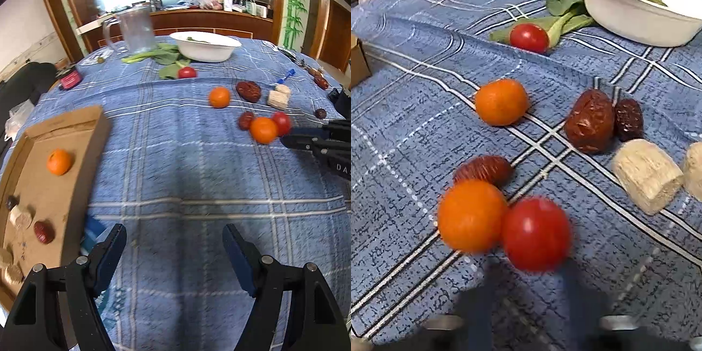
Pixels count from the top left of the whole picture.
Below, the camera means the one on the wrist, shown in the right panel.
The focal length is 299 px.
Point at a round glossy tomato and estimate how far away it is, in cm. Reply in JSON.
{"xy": [537, 233], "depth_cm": 11.2}
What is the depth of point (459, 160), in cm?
17.2
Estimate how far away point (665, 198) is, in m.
0.135
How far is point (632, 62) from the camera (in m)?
0.219
